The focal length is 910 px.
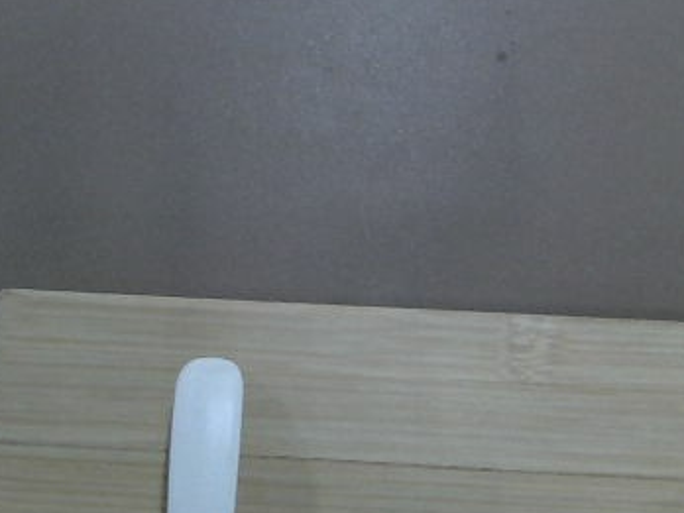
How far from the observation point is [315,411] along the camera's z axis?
0.771 feet

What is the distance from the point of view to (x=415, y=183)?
0.275m

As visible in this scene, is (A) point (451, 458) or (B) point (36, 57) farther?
(B) point (36, 57)

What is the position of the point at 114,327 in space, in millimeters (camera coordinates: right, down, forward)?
(-60, 19, 237)

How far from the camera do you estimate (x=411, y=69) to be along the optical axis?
0.287m

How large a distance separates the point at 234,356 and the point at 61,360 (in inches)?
1.78

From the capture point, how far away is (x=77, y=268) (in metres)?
0.257

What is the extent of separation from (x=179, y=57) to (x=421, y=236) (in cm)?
9.3

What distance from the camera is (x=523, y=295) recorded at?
10.52 inches

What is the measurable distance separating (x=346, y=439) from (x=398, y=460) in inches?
0.55

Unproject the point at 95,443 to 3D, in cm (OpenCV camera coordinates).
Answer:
(-6.3, 4.8, 22.7)

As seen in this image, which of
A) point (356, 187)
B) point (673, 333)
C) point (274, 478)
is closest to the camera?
point (274, 478)

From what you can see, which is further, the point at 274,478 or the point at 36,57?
the point at 36,57

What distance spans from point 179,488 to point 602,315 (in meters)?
0.131

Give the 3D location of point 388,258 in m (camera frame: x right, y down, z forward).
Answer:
(0.013, 0.001, 0.267)

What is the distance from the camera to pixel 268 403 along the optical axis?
23.4 centimetres

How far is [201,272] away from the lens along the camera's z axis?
0.260 meters

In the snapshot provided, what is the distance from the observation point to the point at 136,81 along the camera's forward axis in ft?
0.908

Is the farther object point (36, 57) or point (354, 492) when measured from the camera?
point (36, 57)

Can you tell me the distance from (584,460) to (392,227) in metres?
0.084

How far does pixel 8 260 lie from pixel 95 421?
0.194 ft

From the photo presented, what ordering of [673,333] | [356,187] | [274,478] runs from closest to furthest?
[274,478] < [673,333] < [356,187]

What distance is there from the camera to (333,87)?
0.927 feet
